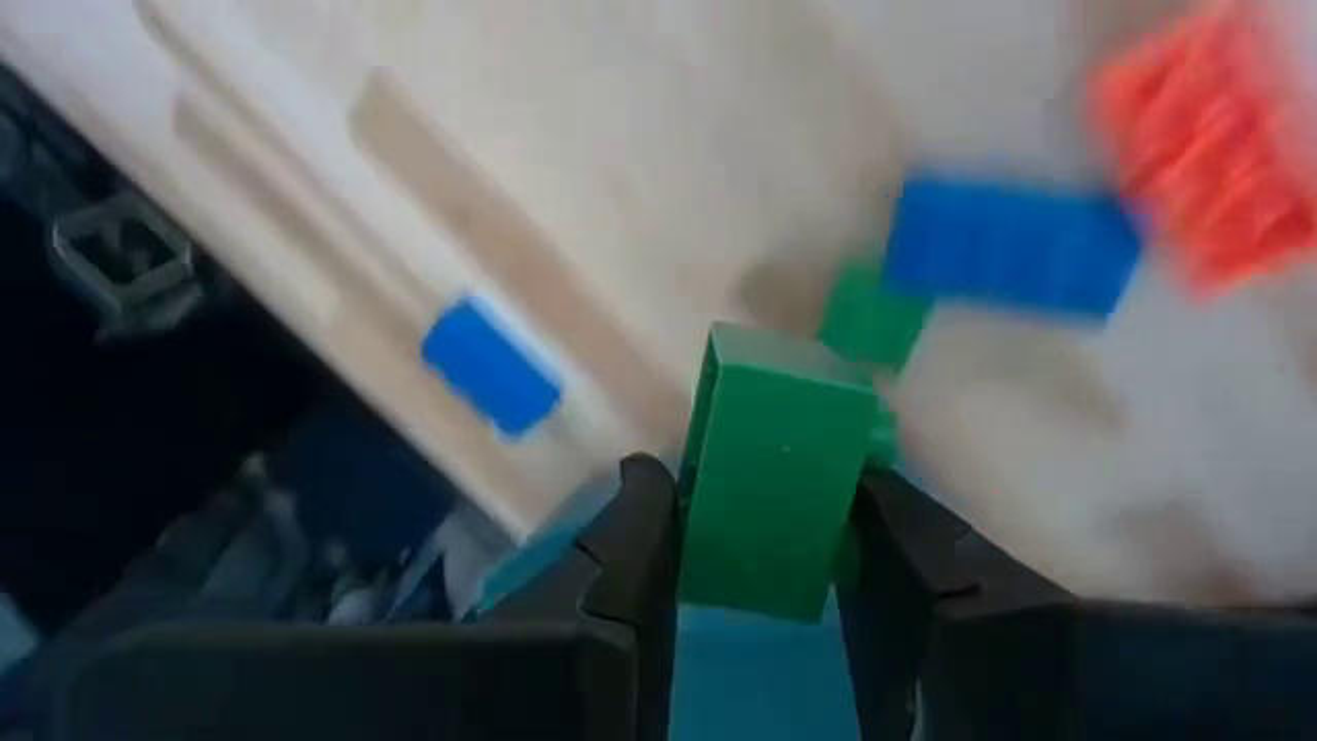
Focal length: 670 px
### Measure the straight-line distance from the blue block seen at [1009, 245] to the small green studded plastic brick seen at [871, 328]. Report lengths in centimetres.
4.7 centimetres

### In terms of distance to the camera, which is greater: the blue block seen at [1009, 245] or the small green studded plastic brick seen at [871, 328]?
the small green studded plastic brick

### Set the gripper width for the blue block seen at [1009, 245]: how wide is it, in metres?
0.033 metres

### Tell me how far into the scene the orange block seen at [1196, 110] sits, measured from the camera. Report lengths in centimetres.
15.7 centimetres

